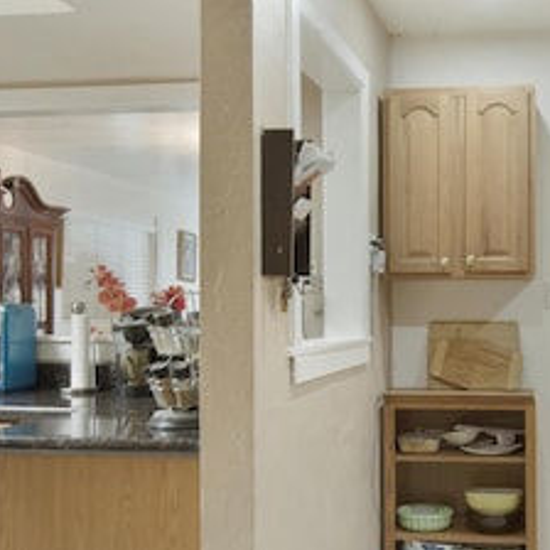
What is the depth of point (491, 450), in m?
3.69
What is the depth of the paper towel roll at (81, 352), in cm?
329.9
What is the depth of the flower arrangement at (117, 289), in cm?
284.2
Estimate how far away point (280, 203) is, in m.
2.18
